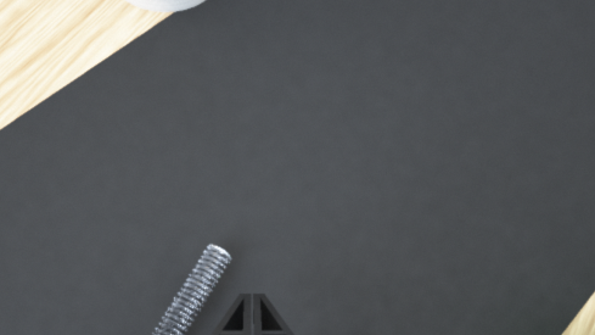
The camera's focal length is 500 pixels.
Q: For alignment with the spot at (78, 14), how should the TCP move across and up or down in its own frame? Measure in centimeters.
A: left 7.9 centimetres, up 8.9 centimetres
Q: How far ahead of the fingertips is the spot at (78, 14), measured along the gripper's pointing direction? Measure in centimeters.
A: roughly 12.0 centimetres
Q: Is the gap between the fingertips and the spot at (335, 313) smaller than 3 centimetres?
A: no
